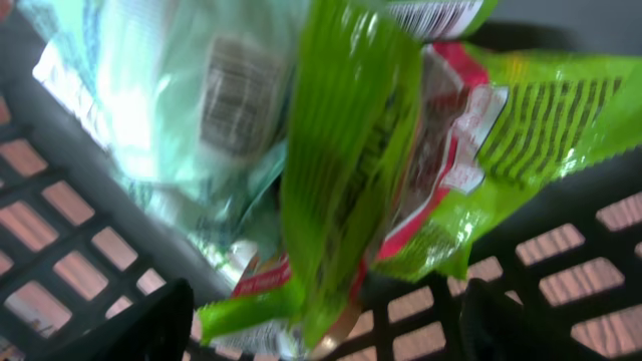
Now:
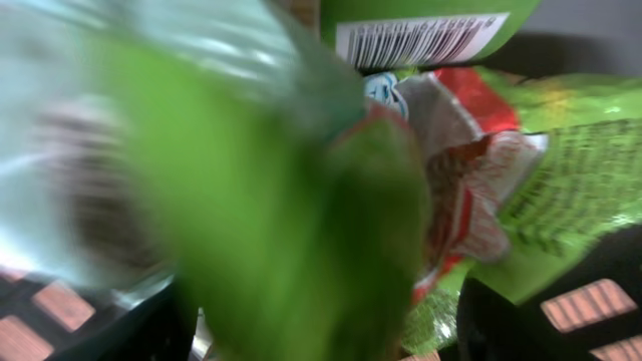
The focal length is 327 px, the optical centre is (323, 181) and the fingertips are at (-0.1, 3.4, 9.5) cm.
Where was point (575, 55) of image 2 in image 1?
[546, 41]
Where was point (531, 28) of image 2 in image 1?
[512, 18]
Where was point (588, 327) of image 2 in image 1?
[545, 260]
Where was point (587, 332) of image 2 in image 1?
[545, 264]
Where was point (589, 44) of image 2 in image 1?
[558, 32]
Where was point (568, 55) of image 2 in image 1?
[542, 41]
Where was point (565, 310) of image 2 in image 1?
[534, 247]
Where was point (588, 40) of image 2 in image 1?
[557, 29]
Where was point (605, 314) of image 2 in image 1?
[560, 250]
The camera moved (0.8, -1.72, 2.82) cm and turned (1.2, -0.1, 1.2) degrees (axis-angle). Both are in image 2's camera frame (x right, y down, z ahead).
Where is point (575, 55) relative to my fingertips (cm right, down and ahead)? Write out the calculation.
Same point in image 1: (546, 41)
Lens distortion: small
Corrected for the turn = (546, 41) rotated by (-1.2, 0.1, -1.2) degrees = (542, 44)
Disparity in x = 542 - 575 = -33 px
Pixels from centre = 542 - 323 = 219 px
Depth = (focal length × move right - pixels from centre × move ahead) / disparity = (327 × 0.8 - 219 × 2.82) / (-33) = (261.6 - 617.58) / (-33) = -355.98 / (-33) = 10.8 cm
Right of the camera ≈ 8.5 cm
Down from the camera ≈ -4.2 cm
Offset = (right, down, depth) - fingertips = (8.5, -4.2, 10.8) - (-0.1, 3.4, 9.5) = (8.6, -7.6, 1.3) cm
Between the fingers? no
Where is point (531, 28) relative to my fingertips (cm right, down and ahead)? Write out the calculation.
Same point in image 1: (512, 18)
Lens distortion: small
Corrected for the turn = (512, 18) rotated by (-1.2, 0.1, -1.2) degrees = (507, 22)
Disparity in x = 507 - 531 = -24 px
Pixels from centre = 507 - 323 = 184 px
Depth = (focal length × move right - pixels from centre × move ahead) / disparity = (327 × 0.8 - 184 × 2.82) / (-24) = (261.6 - 518.88) / (-24) = -257.28 / (-24) = 10.7 cm
Right of the camera = (x - centre x) × depth / focal length = (531 - 323) × 10.7 / 327 = 6.8 cm
Down from the camera = (y - centre y) × depth / focal length = (28 - 181) × 10.7 / 327 = -5.0 cm
Offset = (right, down, depth) - fingertips = (6.8, -5.0, 10.7) - (-0.1, 3.4, 9.5) = (6.9, -8.4, 1.2) cm
Between the fingers? no
